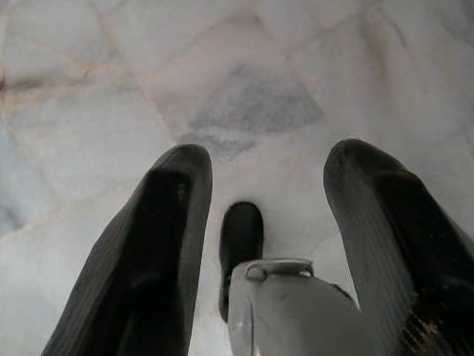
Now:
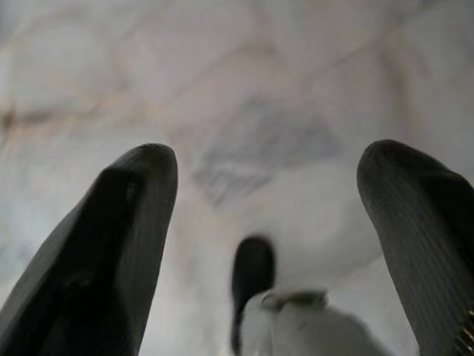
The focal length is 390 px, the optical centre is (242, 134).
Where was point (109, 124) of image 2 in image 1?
[98, 90]
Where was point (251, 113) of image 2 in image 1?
[236, 80]
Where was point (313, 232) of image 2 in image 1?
[295, 193]
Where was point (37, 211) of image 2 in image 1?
[26, 173]
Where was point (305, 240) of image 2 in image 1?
[288, 201]
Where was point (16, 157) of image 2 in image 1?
[6, 122]
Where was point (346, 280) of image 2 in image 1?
[327, 239]
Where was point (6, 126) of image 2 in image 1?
out of view
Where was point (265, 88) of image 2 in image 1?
[250, 57]
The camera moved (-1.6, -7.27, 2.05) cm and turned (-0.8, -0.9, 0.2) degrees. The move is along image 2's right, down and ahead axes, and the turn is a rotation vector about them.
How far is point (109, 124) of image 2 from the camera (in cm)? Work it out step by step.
Same point in image 1: (98, 90)
Lens distortion: small
Corrected for the turn = (98, 90) rotated by (0.8, 0.9, -0.2) degrees = (105, 85)
Disparity in y = 85 - 124 = -39 px
Pixels from centre = 85 - 134 = -49 px
Depth = (focal length * move down - pixels from centre * move ahead) / disparity = (390 * (-7.27) - (-49) * 2.05) / (-39) = (-2835.3 - (-100.45)) / (-39) = -2734.85 / (-39) = 70.1 cm
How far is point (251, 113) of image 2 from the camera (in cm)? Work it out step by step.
Same point in image 1: (236, 80)
Lens distortion: small
Corrected for the turn = (236, 80) rotated by (0.8, 0.9, -0.2) degrees = (242, 74)
Disparity in y = 74 - 113 = -39 px
Pixels from centre = 74 - 134 = -60 px
Depth = (focal length * move down - pixels from centre * move ahead) / disparity = (390 * (-7.27) - (-60) * 2.05) / (-39) = (-2835.3 - (-123)) / (-39) = -2712.3 / (-39) = 69.5 cm
